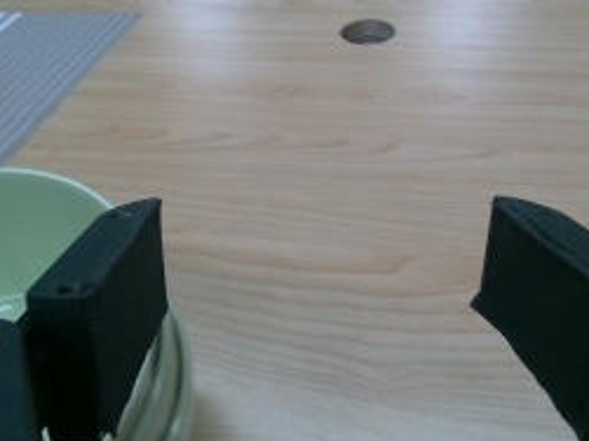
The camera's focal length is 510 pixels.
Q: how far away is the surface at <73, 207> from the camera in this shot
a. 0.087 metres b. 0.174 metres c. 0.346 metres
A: b
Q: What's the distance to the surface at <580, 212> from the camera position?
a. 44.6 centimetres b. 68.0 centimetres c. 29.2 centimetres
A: c
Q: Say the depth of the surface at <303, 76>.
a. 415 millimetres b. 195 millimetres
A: a
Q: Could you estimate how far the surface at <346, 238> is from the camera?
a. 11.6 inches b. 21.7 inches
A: a
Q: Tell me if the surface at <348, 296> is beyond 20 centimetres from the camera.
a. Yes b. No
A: a
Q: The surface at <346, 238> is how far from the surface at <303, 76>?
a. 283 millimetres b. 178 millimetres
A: b
